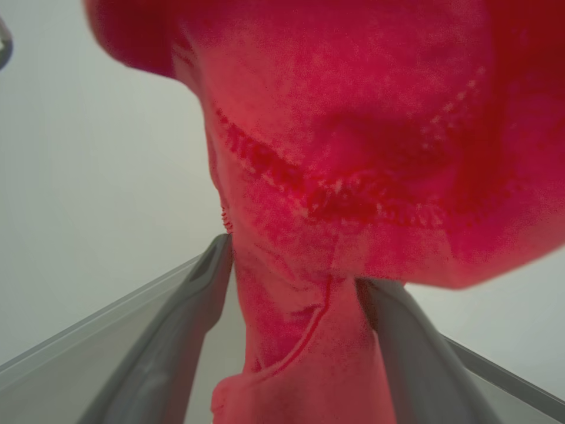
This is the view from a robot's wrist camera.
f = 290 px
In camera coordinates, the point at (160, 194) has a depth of 70.1 cm.
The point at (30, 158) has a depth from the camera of 52.4 cm.
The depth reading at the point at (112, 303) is 70.3 cm.
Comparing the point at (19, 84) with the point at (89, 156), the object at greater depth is the point at (89, 156).
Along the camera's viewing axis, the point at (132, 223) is 68.0 cm out.
